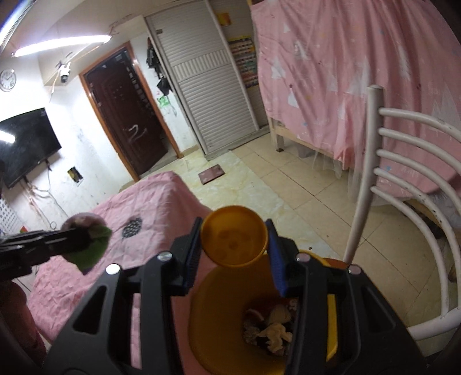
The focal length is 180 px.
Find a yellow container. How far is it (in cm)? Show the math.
Location: (234, 232)
Edges: (232, 205), (236, 267)
Span in pixels = √((236 - 232)² + (267 - 205)²) = 62 px
True span ≈ 3.8 cm
Depth = focal length × true span / span in pixels = 180 × 3.8 / 62 = 11.0 cm
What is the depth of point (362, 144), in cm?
73.6
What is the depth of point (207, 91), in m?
1.794
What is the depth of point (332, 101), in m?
0.873
